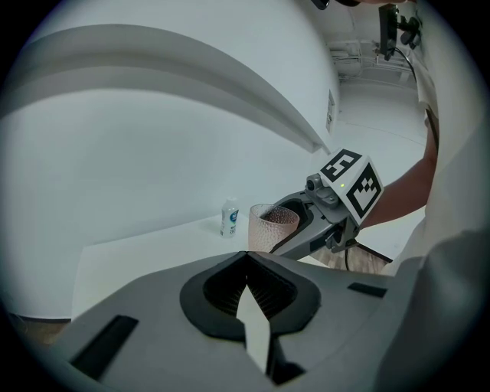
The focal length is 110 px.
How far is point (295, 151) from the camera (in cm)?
108.2
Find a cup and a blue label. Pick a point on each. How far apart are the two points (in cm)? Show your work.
Cup: pixel (272, 226), depth ~ 14.4 cm
Blue label: pixel (229, 217), depth ~ 43.9 cm
Offset in the image plane ~ 10.8 cm
Depth offset = 43.9 - 14.4 = 29.5 cm
Total distance = sqrt(offset in the image plane**2 + depth offset**2) = sqrt(10.8**2 + 29.5**2) = 31.4 cm
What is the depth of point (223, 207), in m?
0.444
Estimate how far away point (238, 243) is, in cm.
46.2
